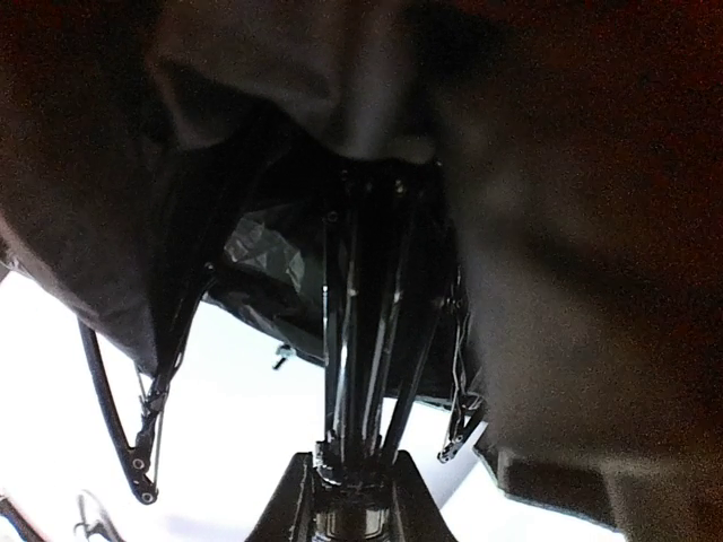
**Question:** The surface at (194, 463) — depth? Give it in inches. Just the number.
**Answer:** 23.0

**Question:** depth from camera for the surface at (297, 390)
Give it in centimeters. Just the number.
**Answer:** 65.0

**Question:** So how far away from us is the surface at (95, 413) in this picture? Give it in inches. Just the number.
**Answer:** 22.2

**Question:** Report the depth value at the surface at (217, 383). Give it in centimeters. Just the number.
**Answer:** 62.5

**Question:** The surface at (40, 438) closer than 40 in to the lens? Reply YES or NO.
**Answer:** YES.

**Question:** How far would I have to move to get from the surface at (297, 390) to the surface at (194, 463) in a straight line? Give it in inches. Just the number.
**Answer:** 9.2

